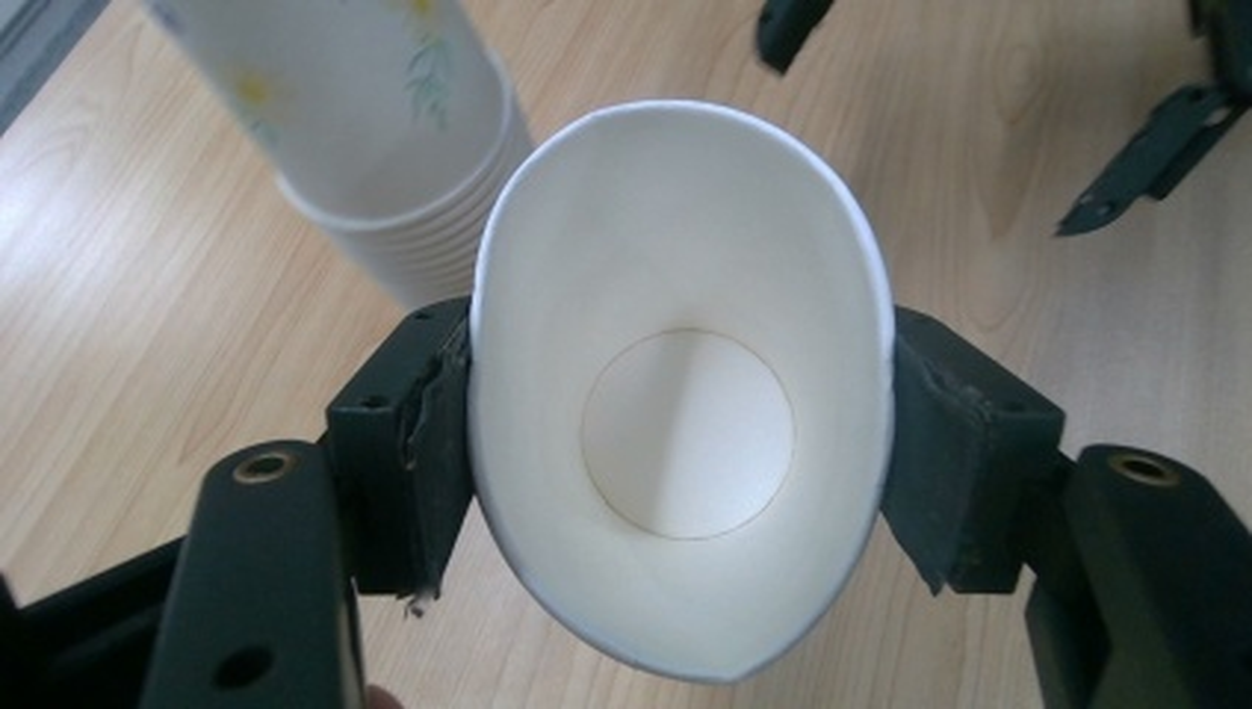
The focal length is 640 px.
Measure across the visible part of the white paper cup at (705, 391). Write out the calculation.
Physical size ≈ 6.2 cm
Edge pixels: (472, 385), (891, 396)
Size in pixels = sqrt((891 - 472)^2 + (396 - 385)^2) = 419 px
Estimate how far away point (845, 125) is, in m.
0.281
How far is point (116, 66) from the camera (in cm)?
35.5
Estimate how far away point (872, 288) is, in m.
0.096
